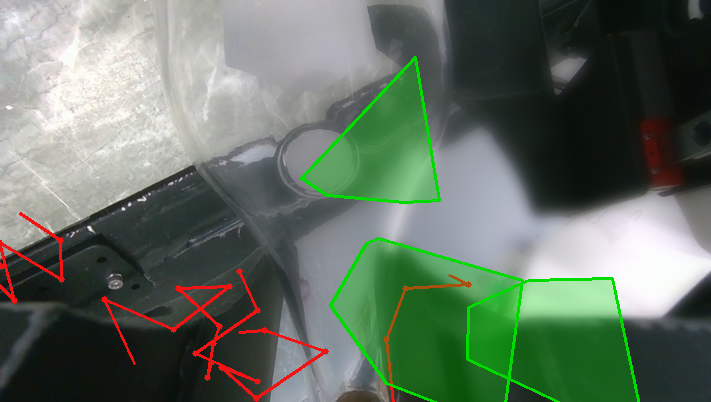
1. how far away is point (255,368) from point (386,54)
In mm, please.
124 mm.
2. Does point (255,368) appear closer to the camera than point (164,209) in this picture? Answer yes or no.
Yes.
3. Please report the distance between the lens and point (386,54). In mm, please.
148 mm.
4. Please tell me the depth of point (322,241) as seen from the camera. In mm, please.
124 mm.
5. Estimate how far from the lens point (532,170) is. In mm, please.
141 mm.
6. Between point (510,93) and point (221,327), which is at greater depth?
Point (510,93).
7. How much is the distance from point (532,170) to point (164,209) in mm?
253 mm.
